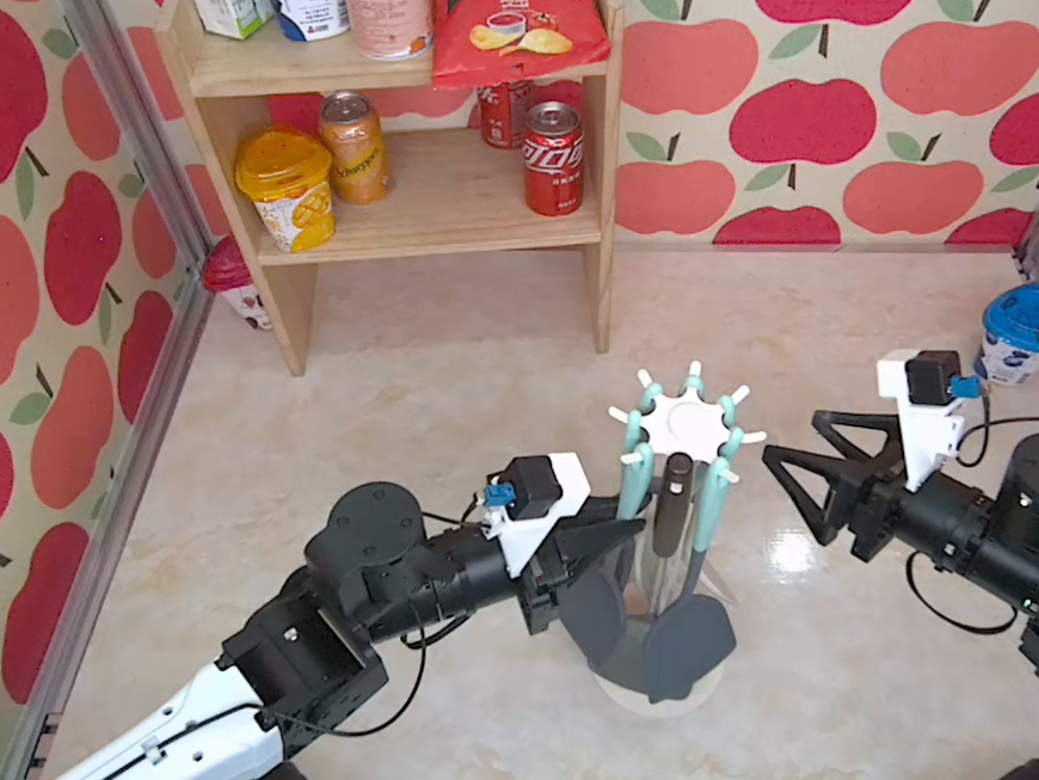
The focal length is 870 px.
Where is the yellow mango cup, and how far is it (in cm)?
(294, 206), 87.9 cm
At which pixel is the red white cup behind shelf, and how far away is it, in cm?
(226, 272), 107.0 cm
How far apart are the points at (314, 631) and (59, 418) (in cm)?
52.7
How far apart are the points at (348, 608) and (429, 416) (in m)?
0.541
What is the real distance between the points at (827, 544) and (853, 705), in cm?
32.0
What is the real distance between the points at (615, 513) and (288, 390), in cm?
60.1
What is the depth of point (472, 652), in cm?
87.8
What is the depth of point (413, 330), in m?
1.151
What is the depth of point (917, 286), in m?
1.195
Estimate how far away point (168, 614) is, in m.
0.914
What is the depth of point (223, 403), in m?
1.081
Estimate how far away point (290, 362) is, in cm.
108.2
